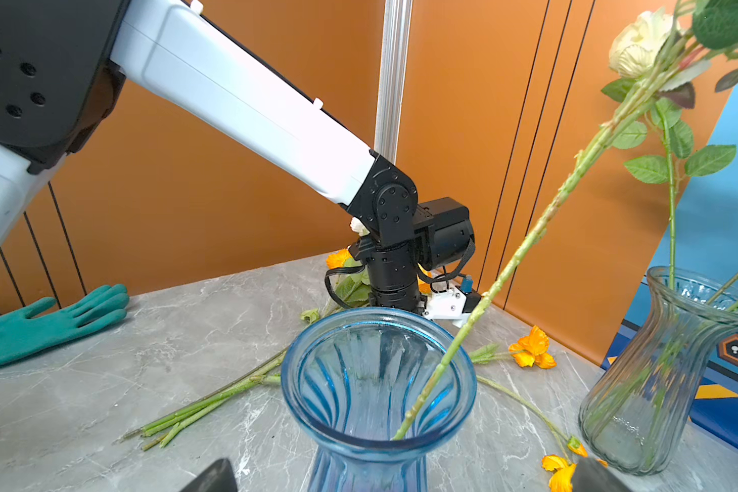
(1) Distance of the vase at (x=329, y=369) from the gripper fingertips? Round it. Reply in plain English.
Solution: About 12 centimeters from the vase at (x=329, y=369).
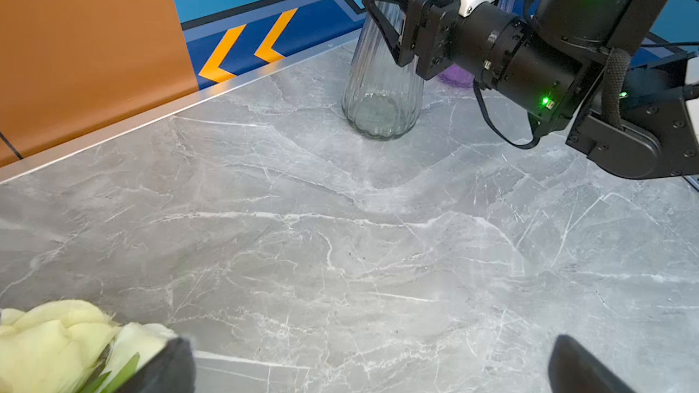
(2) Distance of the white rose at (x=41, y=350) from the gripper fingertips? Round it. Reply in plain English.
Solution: About 25 centimeters from the white rose at (x=41, y=350).
